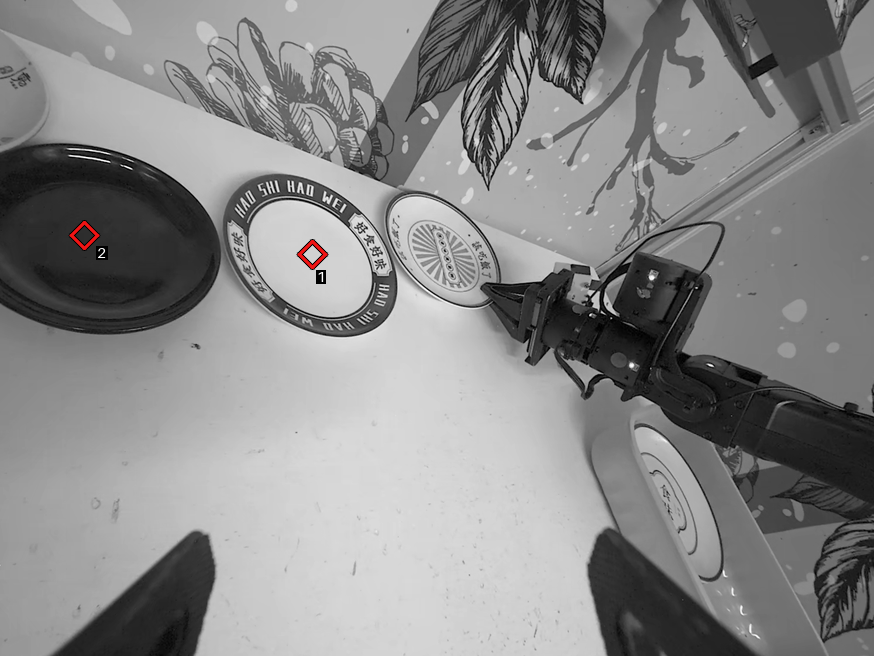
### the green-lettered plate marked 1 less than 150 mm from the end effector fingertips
No

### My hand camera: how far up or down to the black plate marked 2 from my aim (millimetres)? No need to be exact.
16 mm up in the wrist view.

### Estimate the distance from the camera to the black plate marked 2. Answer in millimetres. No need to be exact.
The black plate marked 2 sits about 272 mm away.

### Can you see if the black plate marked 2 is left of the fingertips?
Yes

